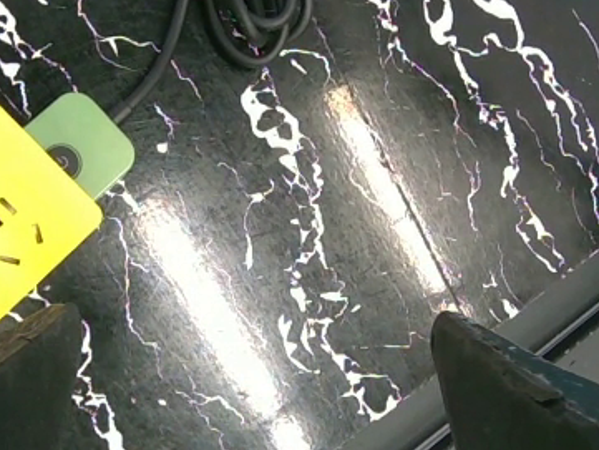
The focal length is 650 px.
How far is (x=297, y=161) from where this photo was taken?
1.197 feet

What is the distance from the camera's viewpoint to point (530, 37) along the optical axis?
42.7cm

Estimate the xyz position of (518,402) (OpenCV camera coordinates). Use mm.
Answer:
(35, 28, 104)

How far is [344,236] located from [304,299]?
0.142 ft

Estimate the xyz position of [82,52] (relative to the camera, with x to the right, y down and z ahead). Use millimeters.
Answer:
(-110, -87, 323)

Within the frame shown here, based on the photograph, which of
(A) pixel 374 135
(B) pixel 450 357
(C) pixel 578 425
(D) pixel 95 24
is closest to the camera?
(C) pixel 578 425

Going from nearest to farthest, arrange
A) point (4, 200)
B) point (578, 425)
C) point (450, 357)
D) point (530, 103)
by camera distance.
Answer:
1. point (578, 425)
2. point (450, 357)
3. point (4, 200)
4. point (530, 103)

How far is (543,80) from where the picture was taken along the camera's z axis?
1.411 feet

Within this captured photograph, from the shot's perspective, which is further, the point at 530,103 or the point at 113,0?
the point at 530,103

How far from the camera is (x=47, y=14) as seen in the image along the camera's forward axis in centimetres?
31.8

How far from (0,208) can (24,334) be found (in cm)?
12.2

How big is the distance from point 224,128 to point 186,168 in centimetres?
3.1

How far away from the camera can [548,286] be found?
42.8cm

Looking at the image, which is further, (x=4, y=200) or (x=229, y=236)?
(x=229, y=236)

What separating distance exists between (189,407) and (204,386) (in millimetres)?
14

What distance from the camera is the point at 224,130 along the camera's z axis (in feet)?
1.15

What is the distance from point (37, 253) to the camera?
0.750 feet

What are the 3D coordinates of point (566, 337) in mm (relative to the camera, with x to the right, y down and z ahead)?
(179, 76, 440)

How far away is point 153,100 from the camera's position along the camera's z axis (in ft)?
1.10

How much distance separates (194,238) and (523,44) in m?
0.25

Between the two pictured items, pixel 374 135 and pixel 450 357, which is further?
pixel 374 135

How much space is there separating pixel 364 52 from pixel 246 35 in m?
0.09

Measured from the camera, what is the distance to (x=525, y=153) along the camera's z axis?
0.42 m
